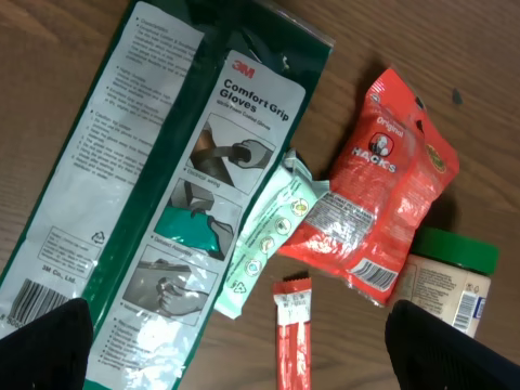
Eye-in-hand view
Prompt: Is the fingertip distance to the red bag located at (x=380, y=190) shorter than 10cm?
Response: No.

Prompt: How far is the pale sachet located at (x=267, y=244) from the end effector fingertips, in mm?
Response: 162mm.

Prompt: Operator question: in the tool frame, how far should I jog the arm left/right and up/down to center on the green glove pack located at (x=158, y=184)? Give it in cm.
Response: 5.0cm to the left / 2.2cm down.

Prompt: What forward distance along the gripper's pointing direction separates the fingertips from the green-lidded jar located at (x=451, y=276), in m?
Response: 0.140m.

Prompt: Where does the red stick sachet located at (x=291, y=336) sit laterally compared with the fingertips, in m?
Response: 0.046m to the right.

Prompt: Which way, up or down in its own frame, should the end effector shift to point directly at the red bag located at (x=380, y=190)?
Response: Down.

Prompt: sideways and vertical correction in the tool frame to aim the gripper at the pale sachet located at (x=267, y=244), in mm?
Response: 23mm to the right / 72mm down.

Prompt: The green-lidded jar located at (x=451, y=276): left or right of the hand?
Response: Right.

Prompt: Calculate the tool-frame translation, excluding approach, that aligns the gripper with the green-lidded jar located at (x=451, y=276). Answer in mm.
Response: 163mm to the right / 99mm down.

